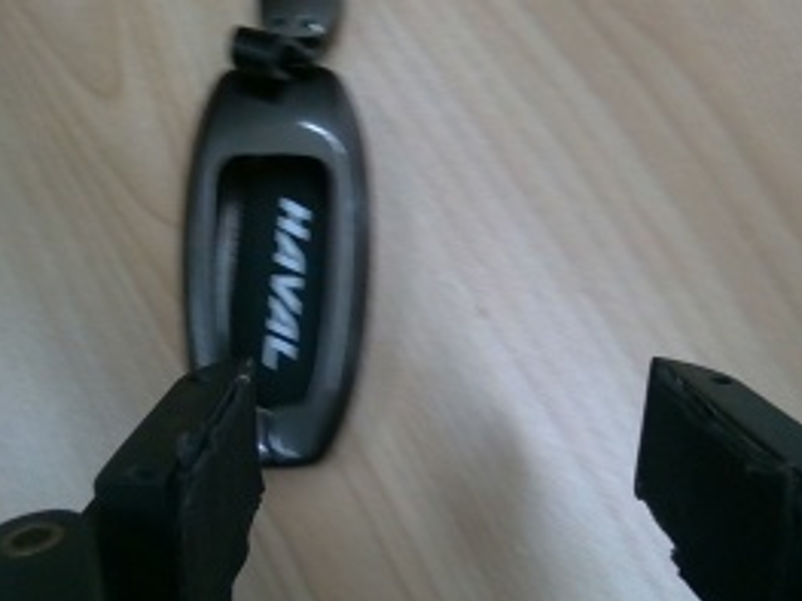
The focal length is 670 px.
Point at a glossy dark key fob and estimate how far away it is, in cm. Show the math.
Position in the image: (272, 257)
Endpoints: (275, 83), (275, 465)
Span in pixels = 465 - 83 = 382 px
Physical span ≈ 8.2 cm
Distance from the camera = focal length · physical span / span in pixels = 670 · 8.2 / 382 = 14.4 cm
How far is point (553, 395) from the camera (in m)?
0.15
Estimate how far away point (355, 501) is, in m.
0.15
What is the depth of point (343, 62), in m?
0.17
